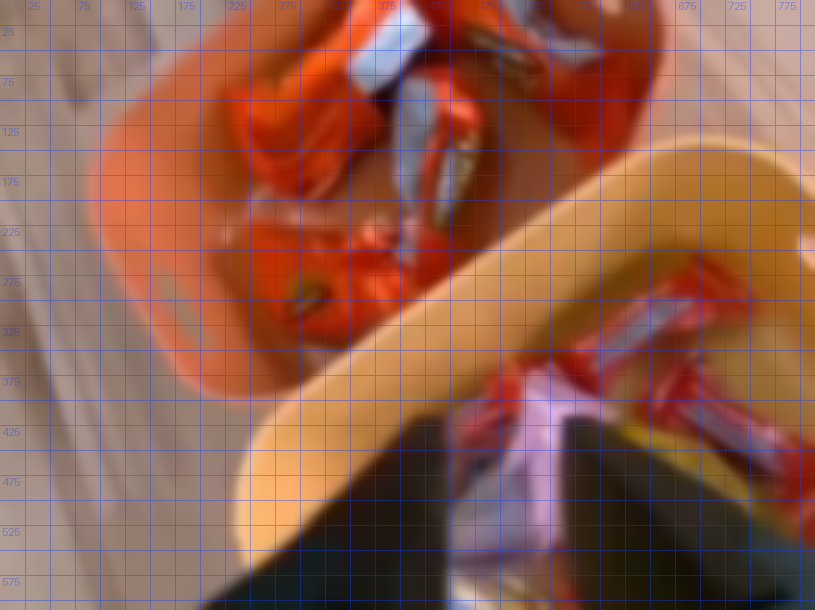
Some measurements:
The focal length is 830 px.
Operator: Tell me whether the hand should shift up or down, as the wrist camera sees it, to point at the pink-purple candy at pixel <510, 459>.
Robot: Direction: down.
